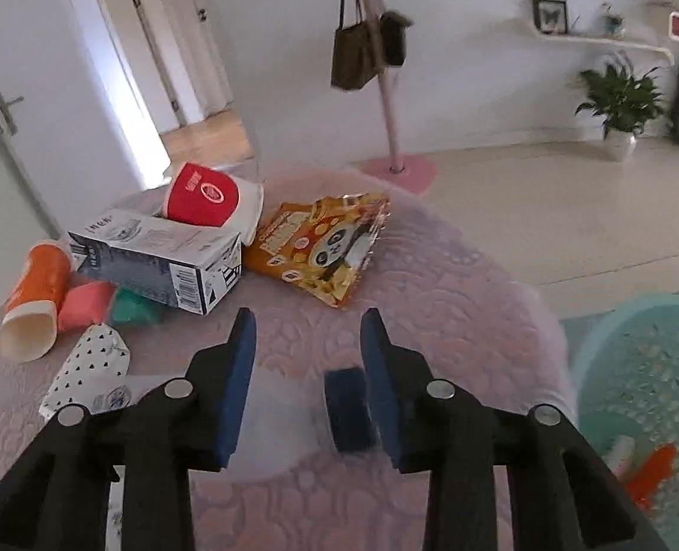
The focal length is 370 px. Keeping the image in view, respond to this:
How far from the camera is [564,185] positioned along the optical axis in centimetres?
135.9

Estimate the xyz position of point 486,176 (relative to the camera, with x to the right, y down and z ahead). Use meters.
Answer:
(0.667, -0.429, 1.507)

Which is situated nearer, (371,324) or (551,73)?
(371,324)

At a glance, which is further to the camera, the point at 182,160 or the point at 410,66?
the point at 182,160

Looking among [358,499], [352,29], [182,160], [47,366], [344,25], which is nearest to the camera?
[358,499]

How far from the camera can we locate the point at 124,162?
1.74 metres

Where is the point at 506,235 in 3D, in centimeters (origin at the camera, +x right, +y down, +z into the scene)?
(61.8, -13.3, 124.1)

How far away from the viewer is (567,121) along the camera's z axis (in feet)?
4.96

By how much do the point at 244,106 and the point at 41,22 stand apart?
1156mm

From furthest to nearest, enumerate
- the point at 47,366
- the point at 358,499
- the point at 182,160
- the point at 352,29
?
1. the point at 182,160
2. the point at 352,29
3. the point at 47,366
4. the point at 358,499

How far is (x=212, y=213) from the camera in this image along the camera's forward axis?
251mm

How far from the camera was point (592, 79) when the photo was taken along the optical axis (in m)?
1.24

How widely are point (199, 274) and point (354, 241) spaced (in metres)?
0.10

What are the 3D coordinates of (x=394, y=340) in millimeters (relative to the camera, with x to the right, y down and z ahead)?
(31, 37, 201)

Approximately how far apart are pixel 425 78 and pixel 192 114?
90.98 inches

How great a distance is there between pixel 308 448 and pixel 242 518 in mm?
51

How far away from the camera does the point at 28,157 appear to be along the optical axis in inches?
40.76

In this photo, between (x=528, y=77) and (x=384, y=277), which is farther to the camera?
(x=528, y=77)

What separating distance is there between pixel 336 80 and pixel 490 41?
77.3 centimetres

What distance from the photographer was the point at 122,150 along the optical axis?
5.631ft

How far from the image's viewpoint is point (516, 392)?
163mm

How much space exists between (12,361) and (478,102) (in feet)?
6.05

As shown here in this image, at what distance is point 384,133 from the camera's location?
164.5 centimetres
